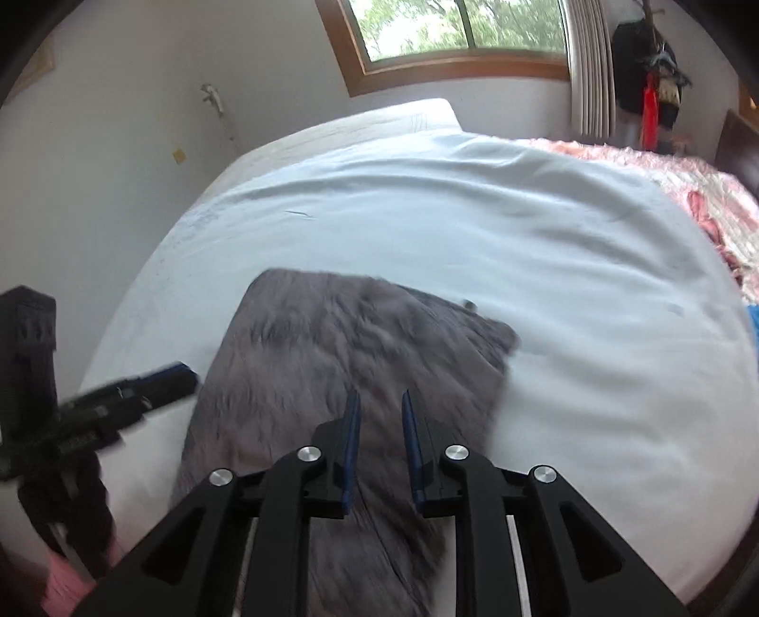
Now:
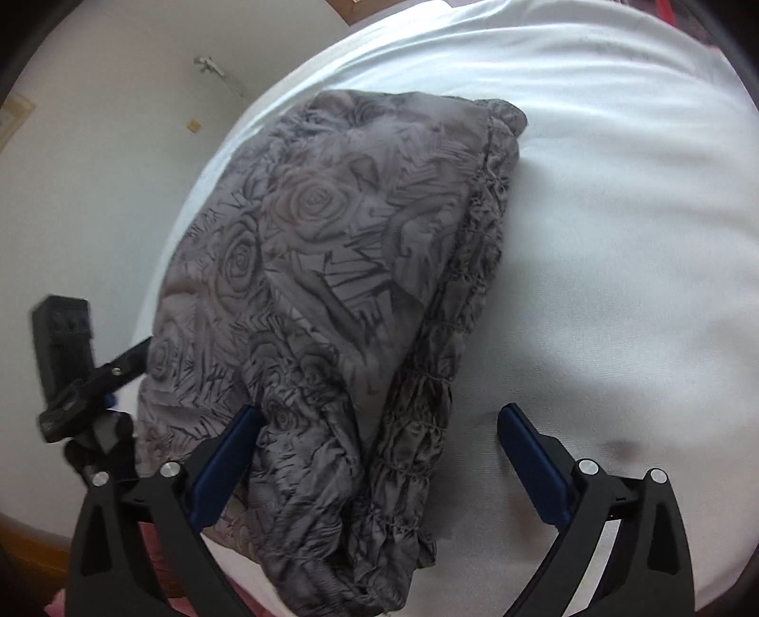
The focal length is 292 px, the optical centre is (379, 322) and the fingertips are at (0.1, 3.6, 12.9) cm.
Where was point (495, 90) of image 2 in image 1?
[491, 279]
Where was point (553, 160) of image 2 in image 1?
[526, 377]
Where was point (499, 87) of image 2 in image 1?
[495, 273]
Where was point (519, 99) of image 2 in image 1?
[509, 298]
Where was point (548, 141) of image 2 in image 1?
[526, 355]
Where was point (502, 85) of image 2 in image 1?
[497, 271]
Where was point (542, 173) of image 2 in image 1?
[518, 385]
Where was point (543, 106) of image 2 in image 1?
[528, 317]
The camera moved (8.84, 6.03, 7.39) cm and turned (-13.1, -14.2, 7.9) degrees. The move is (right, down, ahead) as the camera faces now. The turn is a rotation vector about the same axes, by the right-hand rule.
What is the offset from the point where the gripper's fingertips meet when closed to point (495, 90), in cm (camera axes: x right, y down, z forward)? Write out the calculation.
Same point in image 1: (491, 279)
Lens distortion: too large to triangulate
Depth ~ 15.1 cm
Right of the camera ~ 8.5 cm
Down from the camera ~ -17.0 cm
From the fingertips = (right, down, depth) - fingertips = (8.5, -17.0, 15.1) - (0.1, 3.6, 12.9) = (8.4, -20.6, 2.2) cm
Between the fingers? no
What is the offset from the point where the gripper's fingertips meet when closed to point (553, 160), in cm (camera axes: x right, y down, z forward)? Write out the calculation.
Same point in image 1: (526, 377)
Lens distortion: too large to triangulate
Depth ~ 11.3 cm
Right of the camera ~ 8.9 cm
Down from the camera ~ -8.3 cm
From the fingertips = (right, down, depth) - fingertips = (8.9, -8.3, 11.3) - (0.1, 3.6, 12.9) = (8.8, -11.9, -1.6) cm
Between the fingers? no
